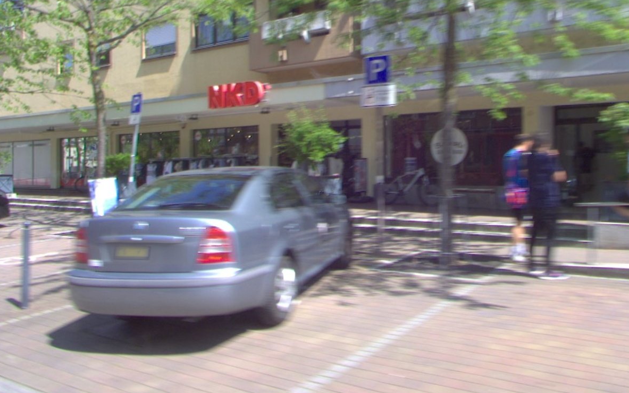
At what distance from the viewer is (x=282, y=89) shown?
13.7 metres

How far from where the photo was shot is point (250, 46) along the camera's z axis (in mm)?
17188

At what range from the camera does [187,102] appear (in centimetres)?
1604

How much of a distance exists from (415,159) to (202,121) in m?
8.39

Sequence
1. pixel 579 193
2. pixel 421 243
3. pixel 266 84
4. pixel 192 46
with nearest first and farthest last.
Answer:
pixel 421 243 < pixel 579 193 < pixel 266 84 < pixel 192 46

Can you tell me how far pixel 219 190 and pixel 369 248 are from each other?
3.70 metres

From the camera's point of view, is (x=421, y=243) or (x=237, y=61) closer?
(x=421, y=243)

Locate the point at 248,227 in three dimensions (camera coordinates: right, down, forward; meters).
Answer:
(-0.53, 0.24, 4.44)

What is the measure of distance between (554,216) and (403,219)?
4.69m

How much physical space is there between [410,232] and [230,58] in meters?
10.4

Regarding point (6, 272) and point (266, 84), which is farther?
point (266, 84)

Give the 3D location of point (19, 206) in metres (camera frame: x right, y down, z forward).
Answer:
(-10.17, 0.30, 19.46)

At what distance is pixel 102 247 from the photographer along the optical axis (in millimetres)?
4307

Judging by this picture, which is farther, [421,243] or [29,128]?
[29,128]

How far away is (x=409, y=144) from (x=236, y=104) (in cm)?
487

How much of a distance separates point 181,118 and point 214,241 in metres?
14.6

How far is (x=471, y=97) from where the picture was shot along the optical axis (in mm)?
12583

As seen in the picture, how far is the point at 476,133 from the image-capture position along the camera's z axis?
65.1 feet

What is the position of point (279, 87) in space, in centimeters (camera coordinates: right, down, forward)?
(-91, -276, 1378)

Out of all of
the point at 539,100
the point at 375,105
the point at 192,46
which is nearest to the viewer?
the point at 375,105

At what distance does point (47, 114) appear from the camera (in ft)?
69.3

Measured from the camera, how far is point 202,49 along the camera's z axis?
61.2 feet

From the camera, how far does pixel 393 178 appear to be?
13.5 meters
